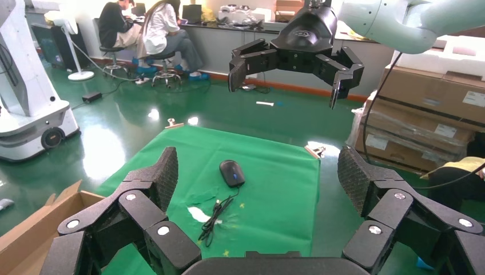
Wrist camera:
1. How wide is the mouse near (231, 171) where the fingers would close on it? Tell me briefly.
A grasp on the mouse near (231, 171) requires a jaw opening of about 2.3 in.
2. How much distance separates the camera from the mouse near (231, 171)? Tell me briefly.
In camera coordinates, the mouse near (231, 171) has a depth of 28.5 in.
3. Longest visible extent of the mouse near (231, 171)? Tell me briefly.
The real-world length of the mouse near (231, 171) comes to approximately 3.5 in.
